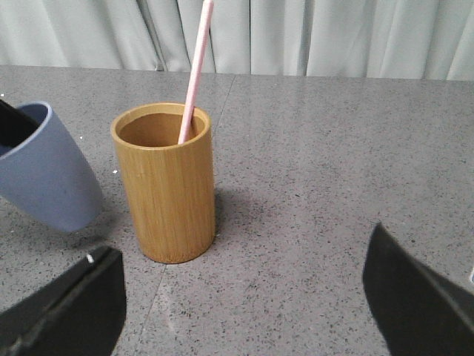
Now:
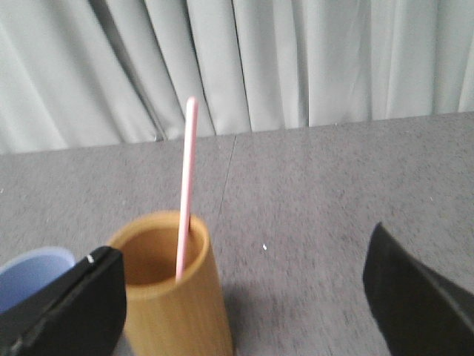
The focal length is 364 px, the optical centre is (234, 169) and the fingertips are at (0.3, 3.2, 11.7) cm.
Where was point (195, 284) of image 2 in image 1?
[195, 151]
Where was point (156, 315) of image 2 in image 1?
[158, 168]
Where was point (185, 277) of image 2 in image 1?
[187, 142]
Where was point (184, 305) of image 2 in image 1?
[183, 167]
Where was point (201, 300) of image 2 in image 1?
[197, 168]
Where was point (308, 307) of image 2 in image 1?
[284, 210]
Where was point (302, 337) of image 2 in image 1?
[275, 229]
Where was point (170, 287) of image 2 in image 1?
[173, 146]
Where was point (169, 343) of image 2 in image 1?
[166, 201]
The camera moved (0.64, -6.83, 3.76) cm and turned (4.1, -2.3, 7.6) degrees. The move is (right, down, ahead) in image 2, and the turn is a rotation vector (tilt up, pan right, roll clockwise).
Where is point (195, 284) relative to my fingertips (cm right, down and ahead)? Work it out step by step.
Match in image 1: (195, 151)
Lens distortion: small
Corrected for the turn = (195, 151) rotated by (-4.1, 2.3, -7.6) degrees = (209, 181)
Parallax in y = 181 - 284 = -103 px
Pixels from centre = 181 - 169 = 12 px
Depth = (focal length × move down - pixels from centre × move ahead) / parallax = (364 × (-6.83) - 12 × 3.76) / (-103) = (-2486.12 - 45.12) / (-103) = -2531.24 / (-103) = 24.6 cm
Right of the camera = (x - centre x) × depth / focal length = (195 - 234) × 24.6 / 364 = -2.6 cm
Down from the camera = (y - centre y) × depth / focal length = (284 - 169) × 24.6 / 364 = 7.8 cm
From the fingertips = (right, down, depth) - fingertips = (-2.6, 7.8, 24.6) - (0.3, 3.2, 11.7) = (-2.9, 4.6, 12.9) cm
Between the fingers? no
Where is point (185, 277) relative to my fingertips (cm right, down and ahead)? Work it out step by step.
Match in image 1: (187, 142)
Lens distortion: small
Corrected for the turn = (187, 142) rotated by (-4.1, 2.3, -7.6) degrees = (200, 174)
Parallax in y = 174 - 277 = -103 px
Pixels from centre = 174 - 169 = 5 px
Depth = (focal length × move down - pixels from centre × move ahead) / parallax = (364 × (-6.83) - 5 × 3.76) / (-103) = (-2486.12 - 18.8) / (-103) = -2504.92 / (-103) = 24.3 cm
Right of the camera = (x - centre x) × depth / focal length = (185 - 234) × 24.3 / 364 = -3.3 cm
Down from the camera = (y - centre y) × depth / focal length = (277 - 169) × 24.3 / 364 = 7.2 cm
From the fingertips = (right, down, depth) - fingertips = (-3.3, 7.2, 24.3) - (0.3, 3.2, 11.7) = (-3.6, 4.0, 12.6) cm
Between the fingers? no
